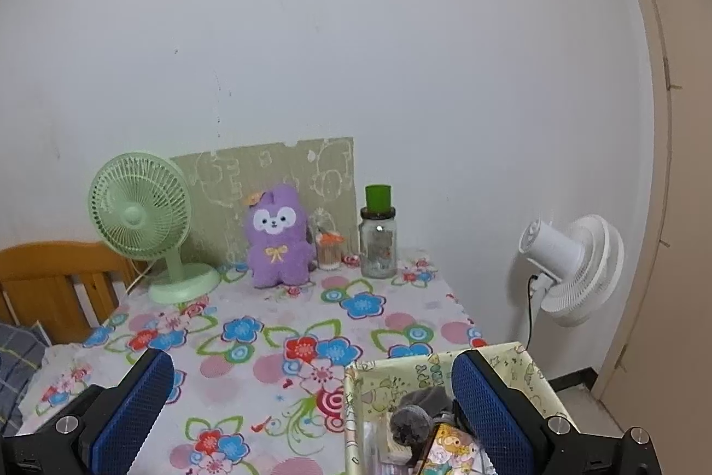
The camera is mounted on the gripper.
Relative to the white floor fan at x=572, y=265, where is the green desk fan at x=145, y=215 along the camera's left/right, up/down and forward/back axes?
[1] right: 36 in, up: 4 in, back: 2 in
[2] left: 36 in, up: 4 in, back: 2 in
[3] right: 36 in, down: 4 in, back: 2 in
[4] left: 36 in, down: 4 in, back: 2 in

[2]

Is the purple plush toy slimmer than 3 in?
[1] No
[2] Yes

[1]

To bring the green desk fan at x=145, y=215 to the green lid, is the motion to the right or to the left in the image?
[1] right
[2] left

[1]

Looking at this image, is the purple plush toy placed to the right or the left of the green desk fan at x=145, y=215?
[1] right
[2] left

[1]

